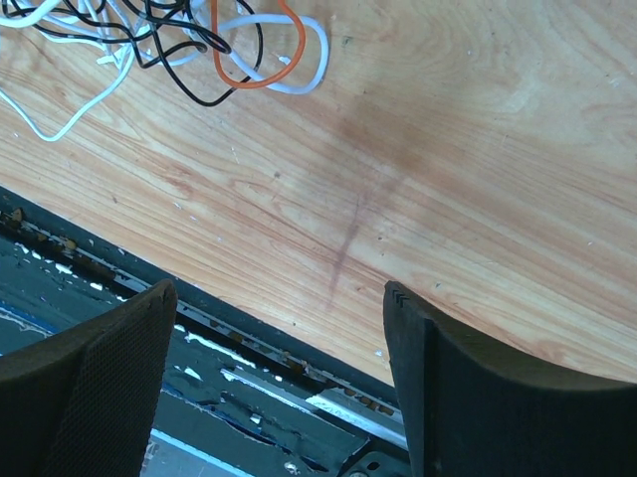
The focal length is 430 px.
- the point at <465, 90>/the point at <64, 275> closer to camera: point at <465, 90>
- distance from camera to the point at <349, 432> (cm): 29.4
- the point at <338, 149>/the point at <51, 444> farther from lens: point at <338, 149>
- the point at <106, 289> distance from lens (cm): 26.4
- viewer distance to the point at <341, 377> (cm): 27.4
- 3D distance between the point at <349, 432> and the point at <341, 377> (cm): 4.9
